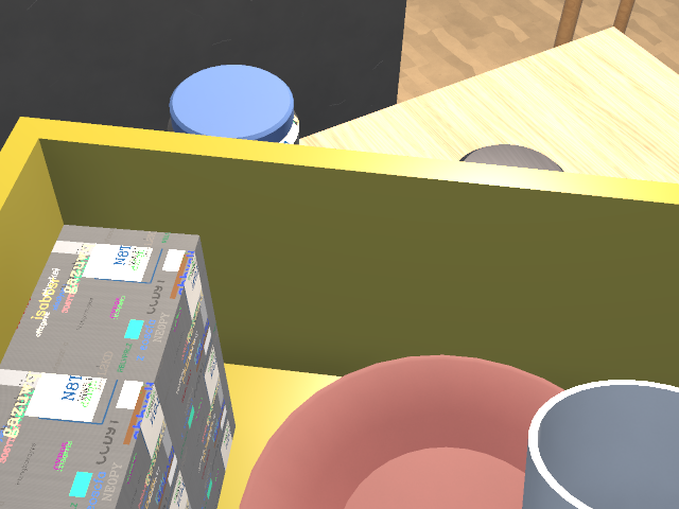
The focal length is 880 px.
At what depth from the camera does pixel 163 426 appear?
1.156 ft

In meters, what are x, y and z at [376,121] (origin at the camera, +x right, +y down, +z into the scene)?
(0.029, -0.105, 0.694)

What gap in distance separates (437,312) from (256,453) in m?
0.129

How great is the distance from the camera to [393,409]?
40.9 centimetres

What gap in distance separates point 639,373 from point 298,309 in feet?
0.635

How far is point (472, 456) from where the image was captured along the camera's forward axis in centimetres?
40.5

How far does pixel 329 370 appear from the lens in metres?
0.526

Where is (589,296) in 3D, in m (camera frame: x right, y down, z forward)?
(0.127, 0.021, 0.450)

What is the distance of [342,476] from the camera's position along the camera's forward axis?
390mm

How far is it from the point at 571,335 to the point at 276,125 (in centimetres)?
20.3

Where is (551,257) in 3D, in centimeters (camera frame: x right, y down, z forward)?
(10.4, 0.1, 43.2)

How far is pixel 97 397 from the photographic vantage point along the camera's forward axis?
33.0cm

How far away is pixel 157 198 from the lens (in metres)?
0.434

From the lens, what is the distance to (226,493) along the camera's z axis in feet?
1.564

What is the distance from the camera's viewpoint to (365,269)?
0.455 m

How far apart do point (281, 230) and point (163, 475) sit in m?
0.137

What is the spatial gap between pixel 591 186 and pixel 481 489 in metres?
0.146
